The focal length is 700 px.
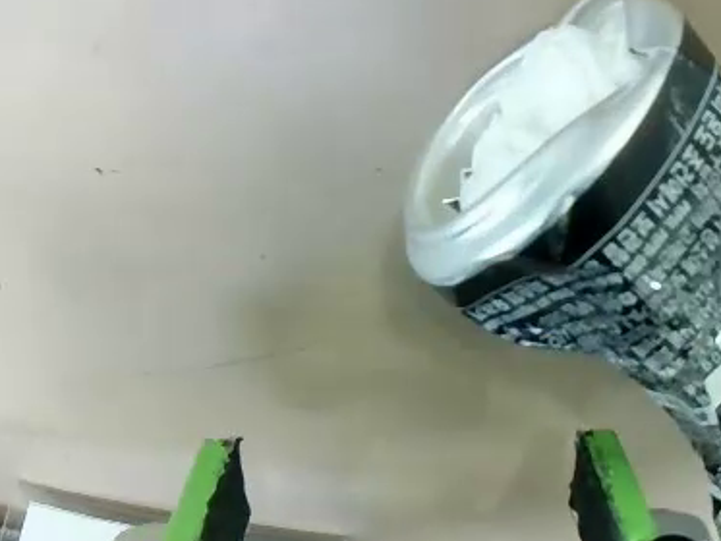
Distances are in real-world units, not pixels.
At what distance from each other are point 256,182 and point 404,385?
0.063m

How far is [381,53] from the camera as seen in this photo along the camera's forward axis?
123 millimetres

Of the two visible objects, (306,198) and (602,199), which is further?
(306,198)

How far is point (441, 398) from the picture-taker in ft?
0.559

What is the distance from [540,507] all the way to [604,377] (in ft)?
0.177

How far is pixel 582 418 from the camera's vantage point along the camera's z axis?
0.169 m

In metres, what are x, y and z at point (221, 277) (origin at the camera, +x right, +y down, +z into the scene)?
(-0.032, 0.002, 0.157)

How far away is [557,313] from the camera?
9.3cm

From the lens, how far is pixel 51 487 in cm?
22.0

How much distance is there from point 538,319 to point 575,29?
0.047 meters

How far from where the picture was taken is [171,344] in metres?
0.172

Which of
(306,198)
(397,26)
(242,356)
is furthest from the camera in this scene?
(242,356)

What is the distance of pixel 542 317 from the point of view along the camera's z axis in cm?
9.5

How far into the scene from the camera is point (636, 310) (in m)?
0.090

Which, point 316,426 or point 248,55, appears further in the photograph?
point 316,426

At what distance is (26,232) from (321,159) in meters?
0.078

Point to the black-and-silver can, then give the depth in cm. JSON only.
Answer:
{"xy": [660, 292], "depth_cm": 8.8}

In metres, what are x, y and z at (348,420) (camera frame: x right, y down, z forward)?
(-0.003, 0.039, 0.179)
